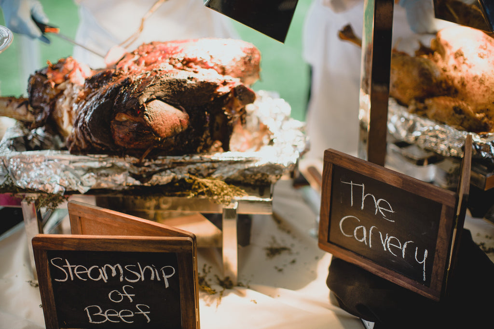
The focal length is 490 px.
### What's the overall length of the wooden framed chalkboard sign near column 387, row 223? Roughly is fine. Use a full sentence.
The real-world length of the wooden framed chalkboard sign near column 387, row 223 comes to approximately 27 centimetres.

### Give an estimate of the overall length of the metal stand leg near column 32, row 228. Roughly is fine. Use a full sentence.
The longest side of the metal stand leg near column 32, row 228 is approximately 15 centimetres.

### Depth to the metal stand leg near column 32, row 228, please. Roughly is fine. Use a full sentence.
In camera coordinates, the metal stand leg near column 32, row 228 has a depth of 98 centimetres.

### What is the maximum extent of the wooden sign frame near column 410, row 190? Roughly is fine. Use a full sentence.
Lengthwise, the wooden sign frame near column 410, row 190 comes in at around 27 centimetres.

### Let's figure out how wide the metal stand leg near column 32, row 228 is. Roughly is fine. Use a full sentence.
From the image, the width of the metal stand leg near column 32, row 228 is estimated at 4 centimetres.

